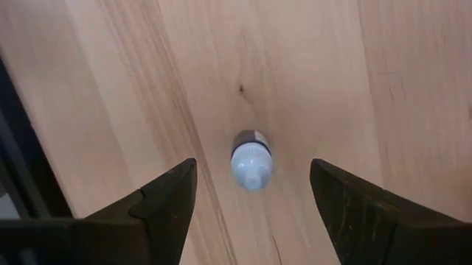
| left-right and up-down from the gripper axis to the tiny white-capped bottle | Left: 0.00m / up: 0.01m. |
| depth at the tiny white-capped bottle | 0.10m. |
